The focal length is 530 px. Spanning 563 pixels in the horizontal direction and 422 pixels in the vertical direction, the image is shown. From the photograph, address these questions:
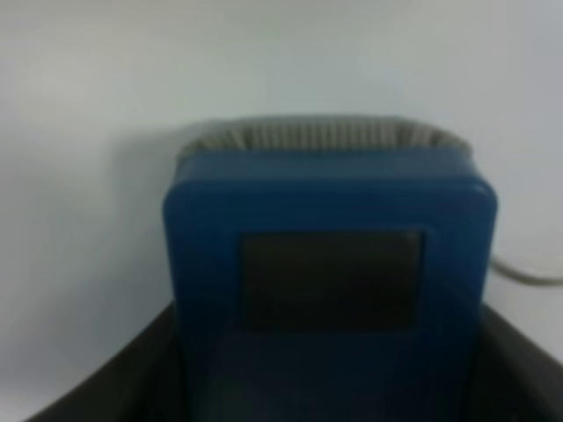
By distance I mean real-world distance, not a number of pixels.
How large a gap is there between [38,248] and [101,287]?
1.6cm

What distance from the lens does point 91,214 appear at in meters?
0.115

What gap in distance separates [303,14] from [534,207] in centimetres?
6.1

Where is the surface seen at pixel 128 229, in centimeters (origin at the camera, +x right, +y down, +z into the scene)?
(-3.3, 0.5, 11.6)

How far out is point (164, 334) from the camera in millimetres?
97

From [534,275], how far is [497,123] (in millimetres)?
35

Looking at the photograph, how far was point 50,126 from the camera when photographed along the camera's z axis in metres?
0.109

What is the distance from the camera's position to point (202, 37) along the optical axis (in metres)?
0.101

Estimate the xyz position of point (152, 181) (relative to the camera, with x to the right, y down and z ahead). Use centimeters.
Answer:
(-2.7, -0.6, 11.2)

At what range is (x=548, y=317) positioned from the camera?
4.70 inches

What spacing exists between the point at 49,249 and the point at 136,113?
3.7cm

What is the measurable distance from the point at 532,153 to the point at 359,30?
0.138ft

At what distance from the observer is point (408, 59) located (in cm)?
10.1

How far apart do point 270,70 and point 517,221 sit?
60 mm

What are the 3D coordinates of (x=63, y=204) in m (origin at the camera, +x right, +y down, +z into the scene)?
(-0.046, -0.001, 0.115)

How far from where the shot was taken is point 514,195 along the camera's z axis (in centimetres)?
11.0

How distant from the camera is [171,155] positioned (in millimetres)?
110

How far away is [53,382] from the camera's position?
13.2 cm
